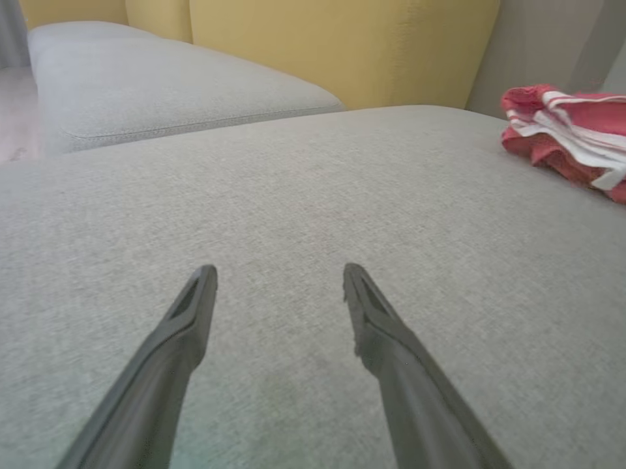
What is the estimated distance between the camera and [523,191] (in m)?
0.276

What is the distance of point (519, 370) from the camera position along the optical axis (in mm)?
139

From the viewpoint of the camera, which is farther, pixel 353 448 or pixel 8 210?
pixel 8 210

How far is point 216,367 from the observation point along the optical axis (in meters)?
0.113

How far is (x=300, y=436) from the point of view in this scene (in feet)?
0.333

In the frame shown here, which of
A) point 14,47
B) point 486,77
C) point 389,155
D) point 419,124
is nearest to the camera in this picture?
point 389,155

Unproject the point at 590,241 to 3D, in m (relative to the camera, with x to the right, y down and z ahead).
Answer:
(0.190, 0.005, 0.233)

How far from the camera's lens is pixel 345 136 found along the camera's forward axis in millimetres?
334

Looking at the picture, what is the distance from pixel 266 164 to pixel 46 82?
731 millimetres

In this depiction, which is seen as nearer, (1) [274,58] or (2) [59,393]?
(2) [59,393]

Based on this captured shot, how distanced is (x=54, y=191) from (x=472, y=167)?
33.1 centimetres

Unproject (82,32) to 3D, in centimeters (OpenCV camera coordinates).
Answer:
(-90.1, -79.9, 116.7)

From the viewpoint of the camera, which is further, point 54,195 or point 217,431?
point 54,195

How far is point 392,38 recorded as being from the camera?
2.096ft

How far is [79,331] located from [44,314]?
0.066 ft

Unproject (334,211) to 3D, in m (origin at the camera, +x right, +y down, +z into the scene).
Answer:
(0.013, -0.014, 0.206)

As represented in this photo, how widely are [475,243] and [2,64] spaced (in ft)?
11.772

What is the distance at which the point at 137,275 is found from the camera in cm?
14.1

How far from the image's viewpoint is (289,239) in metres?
0.178

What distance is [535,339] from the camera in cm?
15.5

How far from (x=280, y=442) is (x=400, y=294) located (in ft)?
0.286

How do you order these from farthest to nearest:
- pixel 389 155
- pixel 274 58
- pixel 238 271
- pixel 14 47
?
pixel 14 47 > pixel 274 58 > pixel 389 155 > pixel 238 271

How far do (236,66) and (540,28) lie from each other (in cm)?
63.6
